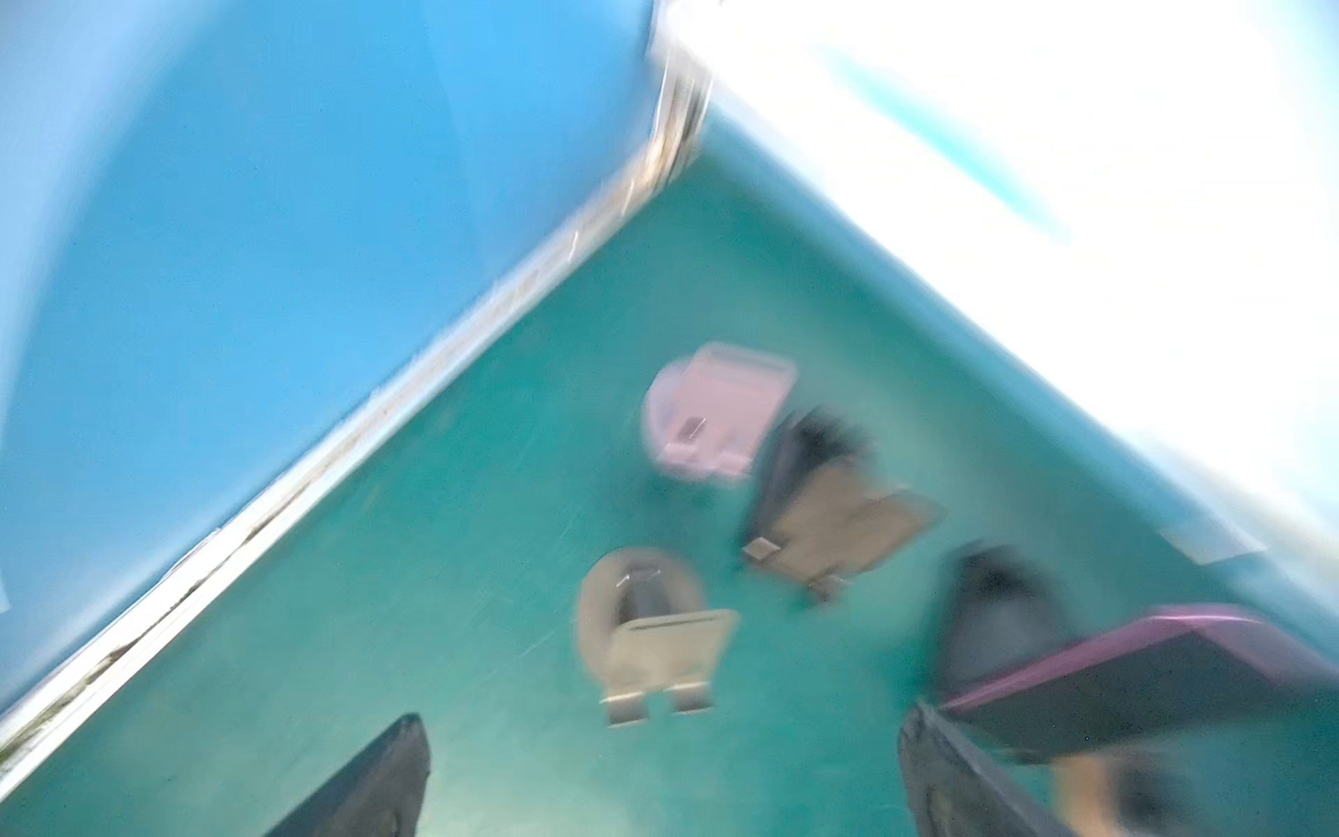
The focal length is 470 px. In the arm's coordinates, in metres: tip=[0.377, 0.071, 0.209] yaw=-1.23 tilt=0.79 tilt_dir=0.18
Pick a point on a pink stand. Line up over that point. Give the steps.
Pink stand: at (713, 410)
Where the gripper would land: (598, 660)
Offset right in the picture ≈ 0.060 m
Offset up in the picture ≈ 0.135 m
Picture right, in the arm's axes = (cos(yaw), sin(yaw)) = (cos(-1.23), sin(-1.23)) = (0.334, -0.942)
Picture up, in the arm's axes = (-sin(yaw), cos(yaw)) = (0.942, 0.334)
Move = offset right × picture right + offset up × picture up = 0.060 × (0.334, -0.942) + 0.135 × (0.942, 0.334) = (0.147, -0.011) m
Target = tip + move = (0.377, 0.071) + (0.147, -0.011) = (0.524, 0.060) m
Length of the move = √(0.147² + (-0.011)²) = 0.147 m
Already lined up (within 0.02 m)? 0.147 ≥ 0.02, so no
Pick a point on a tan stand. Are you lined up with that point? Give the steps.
Tan stand: at (653, 637)
Where the gripper would land: (598, 660)
Offset right in the picture ≈ 0.020 m
Offset up in the picture ≈ 0.015 m
Picture right, in the arm's axes = (cos(yaw), sin(yaw)) = (cos(-1.23), sin(-1.23)) = (0.334, -0.942)
Picture up, in the arm's axes = (-sin(yaw), cos(yaw)) = (0.942, 0.334)
Move = offset right × picture right + offset up × picture up = 0.020 × (0.334, -0.942) + 0.015 × (0.942, 0.334) = (0.021, -0.014) m
Target = tip + move = (0.377, 0.071) + (0.021, -0.014) = (0.398, 0.057) m
Length of the move = √(0.021² + (-0.014)²) = 0.025 m
Lined up (within 0.02 m)? 0.025 ≥ 0.02, so no
